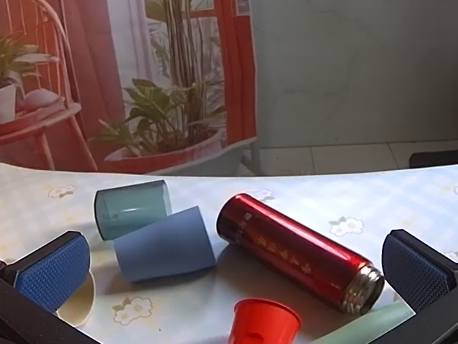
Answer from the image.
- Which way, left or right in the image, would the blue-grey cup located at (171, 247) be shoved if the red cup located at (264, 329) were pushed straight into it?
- Left
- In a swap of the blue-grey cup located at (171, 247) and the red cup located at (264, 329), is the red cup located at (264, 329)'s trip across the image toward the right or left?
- Left
